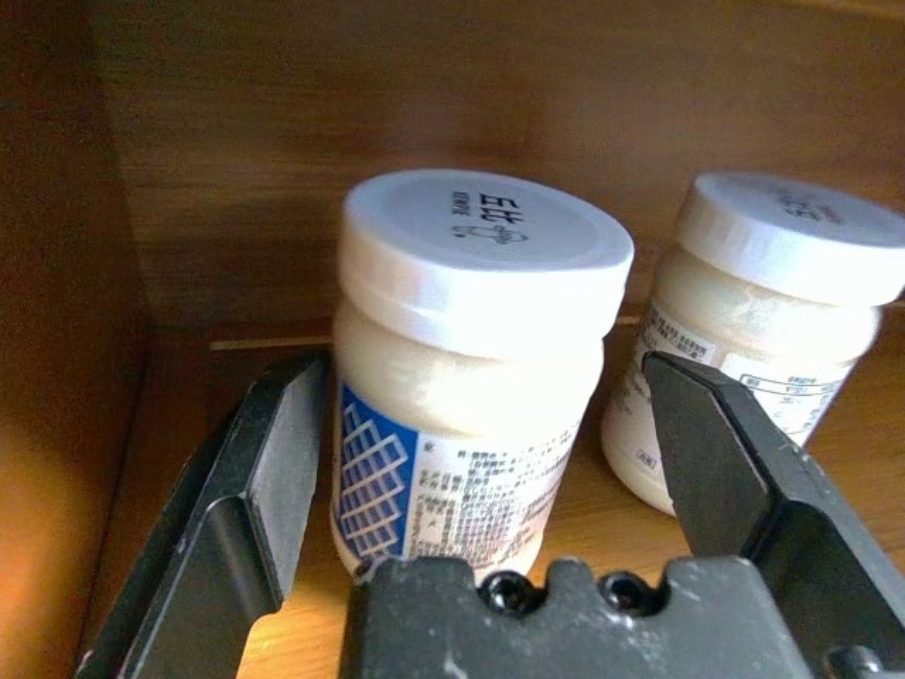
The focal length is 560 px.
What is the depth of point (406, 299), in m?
0.092
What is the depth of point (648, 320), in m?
0.177
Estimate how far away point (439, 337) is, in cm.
9.3
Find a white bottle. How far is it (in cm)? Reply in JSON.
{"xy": [482, 282], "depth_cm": 8.9}
